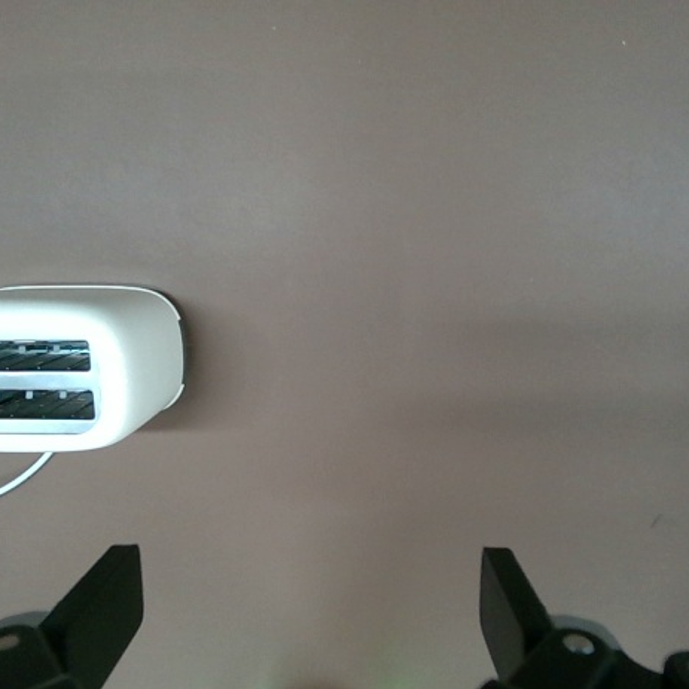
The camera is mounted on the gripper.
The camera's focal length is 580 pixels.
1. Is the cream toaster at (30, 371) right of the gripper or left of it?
Going by the photo, left.
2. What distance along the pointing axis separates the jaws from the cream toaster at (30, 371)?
Something like 340 millimeters.
